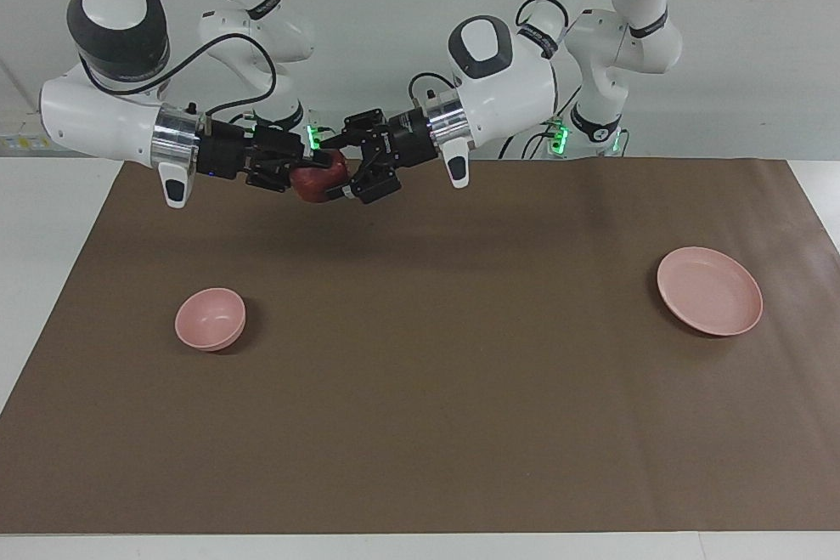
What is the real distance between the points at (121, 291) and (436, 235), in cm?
63.4
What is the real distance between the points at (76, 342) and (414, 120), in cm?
75.2
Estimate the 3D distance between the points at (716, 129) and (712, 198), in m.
1.016
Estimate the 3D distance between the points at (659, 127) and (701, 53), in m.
0.312
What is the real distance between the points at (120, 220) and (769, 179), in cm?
146.7
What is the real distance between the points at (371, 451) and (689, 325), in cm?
62.5
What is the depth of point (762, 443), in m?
0.862
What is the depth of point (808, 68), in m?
1.785
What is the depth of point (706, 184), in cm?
120.2
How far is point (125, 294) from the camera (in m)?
1.015
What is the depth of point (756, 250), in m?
1.098
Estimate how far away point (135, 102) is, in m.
0.647
